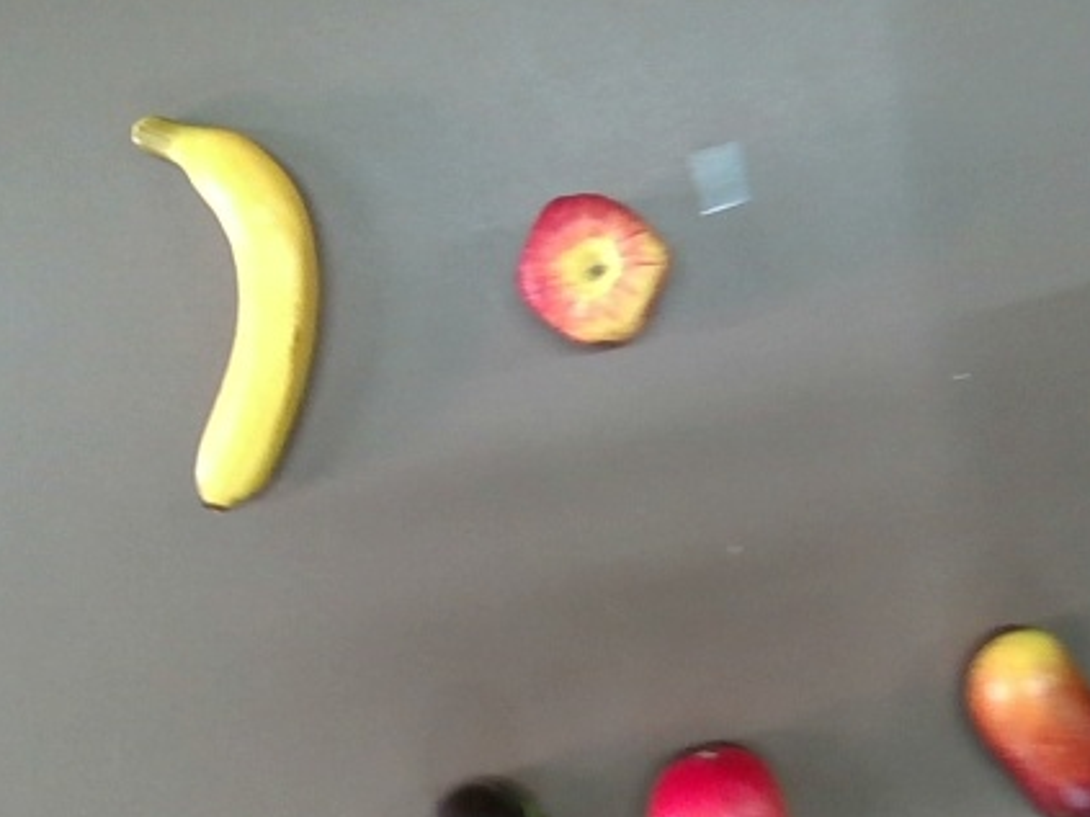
Looking at the picture, what's the actual width of the red-and-yellow apple at (593, 261) (centimetres)?
6.3 cm
From this vantage point, how far off is the banana at (251, 192) (centimetres)?
47.1 cm
How much distance separates the camera from the red-and-yellow apple at (593, 261) (centimetres)?
44.5 cm
